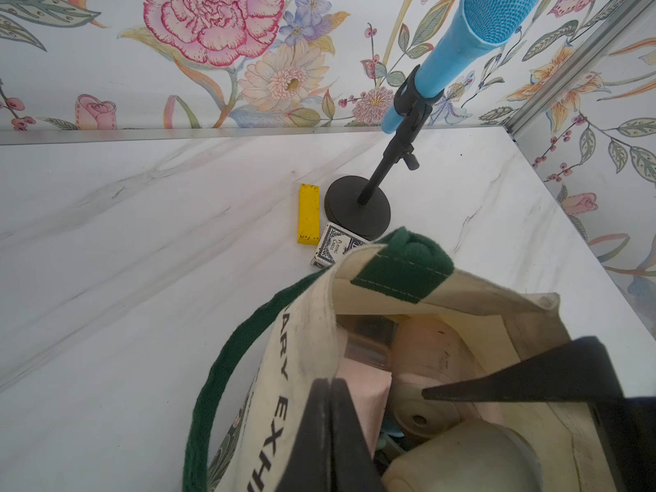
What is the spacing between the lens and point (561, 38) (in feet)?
1.773

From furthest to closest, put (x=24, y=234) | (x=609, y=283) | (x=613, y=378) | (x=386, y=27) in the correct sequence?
(x=609, y=283) > (x=386, y=27) > (x=24, y=234) > (x=613, y=378)

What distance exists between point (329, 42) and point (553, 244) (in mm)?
558

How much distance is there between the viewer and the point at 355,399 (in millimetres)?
152

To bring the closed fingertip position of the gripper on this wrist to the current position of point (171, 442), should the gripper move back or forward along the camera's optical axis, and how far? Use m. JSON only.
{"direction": "forward", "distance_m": 0.170}

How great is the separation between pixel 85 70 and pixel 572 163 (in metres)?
0.940

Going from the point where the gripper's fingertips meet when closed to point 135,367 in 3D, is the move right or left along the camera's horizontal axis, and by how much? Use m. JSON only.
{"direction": "left", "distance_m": 0.195}

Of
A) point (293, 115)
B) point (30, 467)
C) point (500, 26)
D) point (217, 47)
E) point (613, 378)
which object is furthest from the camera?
point (293, 115)

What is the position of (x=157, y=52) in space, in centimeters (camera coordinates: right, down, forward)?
(-21.2, -22.5, 34.0)

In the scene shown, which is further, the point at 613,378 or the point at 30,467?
the point at 30,467

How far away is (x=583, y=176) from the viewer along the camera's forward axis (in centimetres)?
63.8

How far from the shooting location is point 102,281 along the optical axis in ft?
1.002

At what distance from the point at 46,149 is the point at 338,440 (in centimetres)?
47.8

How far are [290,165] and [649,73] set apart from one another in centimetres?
71.3

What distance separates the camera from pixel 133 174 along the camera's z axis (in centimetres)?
36.5

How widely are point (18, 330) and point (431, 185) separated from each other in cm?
58.5

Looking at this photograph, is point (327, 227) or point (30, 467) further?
point (327, 227)

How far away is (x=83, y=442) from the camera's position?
25.0 centimetres

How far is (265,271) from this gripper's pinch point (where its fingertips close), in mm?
278

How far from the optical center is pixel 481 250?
49.1 cm

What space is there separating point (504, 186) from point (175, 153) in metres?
0.634

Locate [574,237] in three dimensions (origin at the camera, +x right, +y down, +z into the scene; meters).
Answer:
(0.533, -0.018, 0.589)

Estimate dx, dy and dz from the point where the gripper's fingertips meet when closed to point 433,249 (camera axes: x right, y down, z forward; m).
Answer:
(0.044, -0.047, 0.021)

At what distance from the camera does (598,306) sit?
1.701ft

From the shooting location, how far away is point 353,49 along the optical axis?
1.372ft

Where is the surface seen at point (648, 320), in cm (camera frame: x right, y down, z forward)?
(68.7, 14.8, 58.4)

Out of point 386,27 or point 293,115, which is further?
point 293,115
